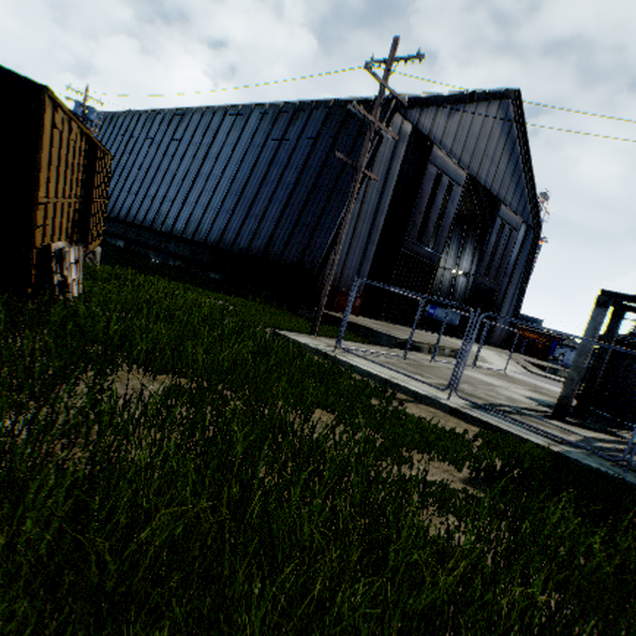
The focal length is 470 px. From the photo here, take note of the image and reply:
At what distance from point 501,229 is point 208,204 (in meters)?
21.8

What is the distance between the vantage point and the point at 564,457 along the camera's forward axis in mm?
7803

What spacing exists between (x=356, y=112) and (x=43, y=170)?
32.4 feet

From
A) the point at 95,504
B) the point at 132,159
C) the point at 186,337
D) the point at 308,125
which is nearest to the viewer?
the point at 95,504

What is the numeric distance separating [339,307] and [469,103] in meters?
15.6

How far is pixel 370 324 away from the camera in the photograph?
22207 millimetres

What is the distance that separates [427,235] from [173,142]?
68.8 feet

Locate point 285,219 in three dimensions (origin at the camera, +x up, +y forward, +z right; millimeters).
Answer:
(5276, 26265, -1734)

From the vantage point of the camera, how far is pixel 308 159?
26.8 metres

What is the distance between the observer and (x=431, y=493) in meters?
5.18

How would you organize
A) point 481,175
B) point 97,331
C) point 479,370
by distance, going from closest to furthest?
1. point 97,331
2. point 479,370
3. point 481,175

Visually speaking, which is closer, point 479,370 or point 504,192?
point 479,370

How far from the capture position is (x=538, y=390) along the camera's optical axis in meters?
19.2

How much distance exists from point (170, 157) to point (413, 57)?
86.2 feet

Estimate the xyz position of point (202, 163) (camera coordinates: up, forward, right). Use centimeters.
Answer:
(1043, 3366, -780)

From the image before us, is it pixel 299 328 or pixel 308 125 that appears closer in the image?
pixel 299 328

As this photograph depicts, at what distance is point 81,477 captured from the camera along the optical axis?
9.19 ft

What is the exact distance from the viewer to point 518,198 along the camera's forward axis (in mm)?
37125

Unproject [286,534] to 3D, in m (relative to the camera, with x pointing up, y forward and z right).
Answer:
(-1.43, 2.97, -0.20)

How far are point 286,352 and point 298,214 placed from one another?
16438 mm

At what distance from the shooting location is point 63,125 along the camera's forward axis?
923 centimetres

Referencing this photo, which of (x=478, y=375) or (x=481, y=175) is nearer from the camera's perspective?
(x=478, y=375)

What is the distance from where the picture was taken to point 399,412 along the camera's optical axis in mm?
8094
